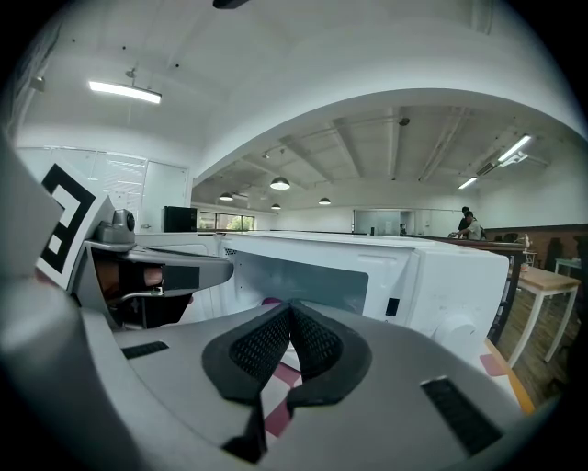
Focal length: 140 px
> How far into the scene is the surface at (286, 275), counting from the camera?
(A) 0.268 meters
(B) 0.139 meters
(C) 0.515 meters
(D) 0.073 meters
C
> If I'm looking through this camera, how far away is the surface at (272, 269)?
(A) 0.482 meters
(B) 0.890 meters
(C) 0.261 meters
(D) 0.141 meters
A
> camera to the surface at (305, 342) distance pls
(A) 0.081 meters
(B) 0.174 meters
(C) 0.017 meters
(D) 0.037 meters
A
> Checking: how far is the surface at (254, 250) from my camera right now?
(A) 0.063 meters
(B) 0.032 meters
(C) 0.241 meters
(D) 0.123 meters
C
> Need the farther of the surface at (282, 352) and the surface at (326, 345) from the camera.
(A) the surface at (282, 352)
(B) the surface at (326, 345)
A
